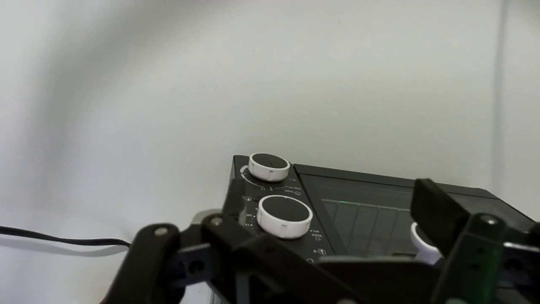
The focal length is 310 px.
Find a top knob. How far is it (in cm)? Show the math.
Position in the image: (268, 167)
Edge pixels: (248, 163), (288, 171)
Size in pixels = sqrt((288 - 248)^2 + (171 - 163)^2) = 41 px
True size: about 3.9 cm
Depth = focal length * true size / size in pixels = 310 * 3.9 / 41 = 29.5 cm
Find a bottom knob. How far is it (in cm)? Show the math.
Position in the image: (284, 213)
Edge pixels: (258, 209), (309, 224)
Size in pixels = sqrt((309 - 258)^2 + (224 - 209)^2) = 53 px
True size: about 3.8 cm
Depth = focal length * true size / size in pixels = 310 * 3.8 / 53 = 22.2 cm
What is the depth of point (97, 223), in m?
0.367
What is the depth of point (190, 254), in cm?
11.1
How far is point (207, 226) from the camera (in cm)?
11.1
